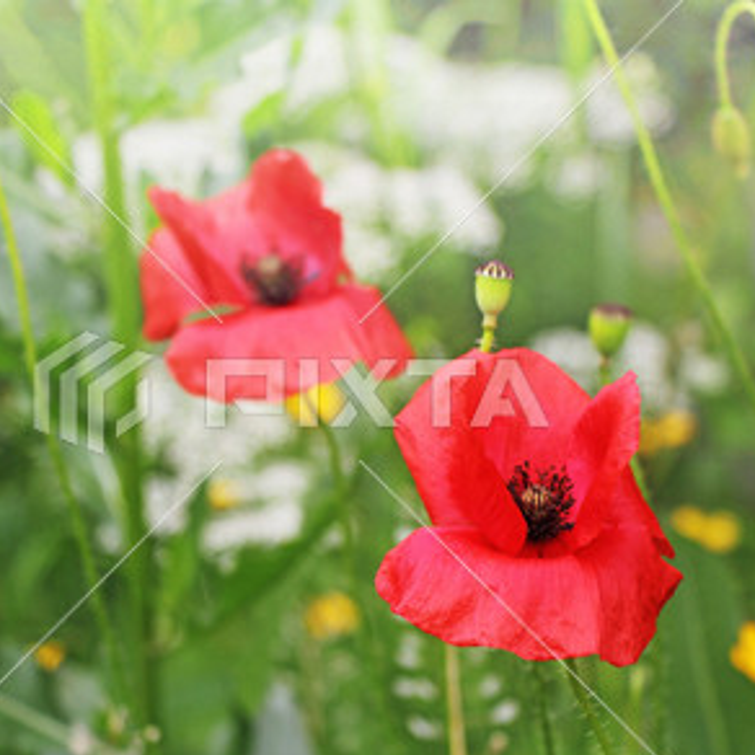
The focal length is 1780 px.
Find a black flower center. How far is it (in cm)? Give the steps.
Pixel: (541, 500)
Opposite edges: (526, 461), (554, 536)
Span in the image = √((554 - 526)² + (536 - 461)²) = 80 px
Real span ≈ 1.7 cm
Depth = focal length × real span / span in the image = 1780 × 1.7 / 80 = 37.8 cm
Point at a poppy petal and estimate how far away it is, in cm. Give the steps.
Pixel: (531, 593)
Opposite edges: (376, 583), (663, 603)
Span in the image = √((663 - 376)² + (603 - 583)²) = 288 px
Real span ≈ 6.0 cm
Depth = focal length × real span / span in the image = 1780 × 6.0 / 288 = 37.1 cm
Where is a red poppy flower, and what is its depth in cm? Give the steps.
Pixel: (528, 515)
Opposite edges: (471, 352), (580, 655)
Span in the image = √((580 - 471)² + (655 - 352)²) = 322 px
Real span ≈ 6.8 cm
Depth = focal length × real span / span in the image = 1780 × 6.8 / 322 = 37.6 cm
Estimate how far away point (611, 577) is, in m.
0.38
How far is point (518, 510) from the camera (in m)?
0.38
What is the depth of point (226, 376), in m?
0.43
